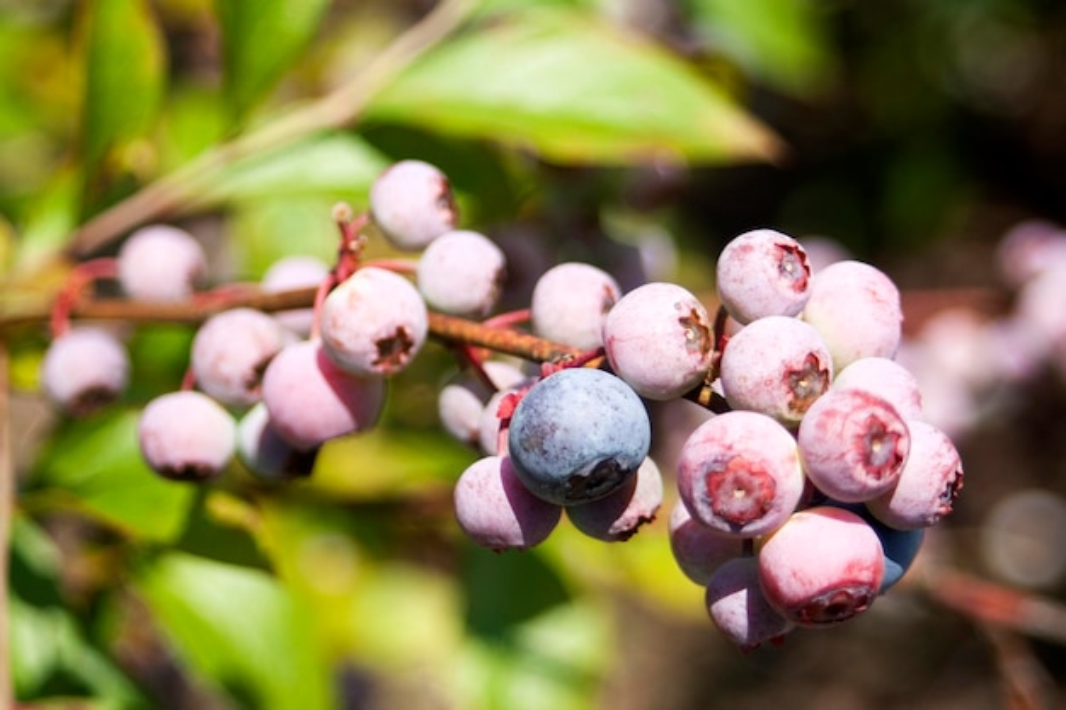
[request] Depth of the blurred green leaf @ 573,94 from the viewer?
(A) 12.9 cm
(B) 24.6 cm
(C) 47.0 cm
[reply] B
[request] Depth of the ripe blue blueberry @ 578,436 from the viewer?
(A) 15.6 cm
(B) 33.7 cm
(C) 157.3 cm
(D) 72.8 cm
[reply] A
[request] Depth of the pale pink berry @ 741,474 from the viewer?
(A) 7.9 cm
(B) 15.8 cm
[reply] B
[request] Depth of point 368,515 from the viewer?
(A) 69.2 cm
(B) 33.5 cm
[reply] B
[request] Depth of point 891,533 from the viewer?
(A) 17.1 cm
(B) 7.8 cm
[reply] A
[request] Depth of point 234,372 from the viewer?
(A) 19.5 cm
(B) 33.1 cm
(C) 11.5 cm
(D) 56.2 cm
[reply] A
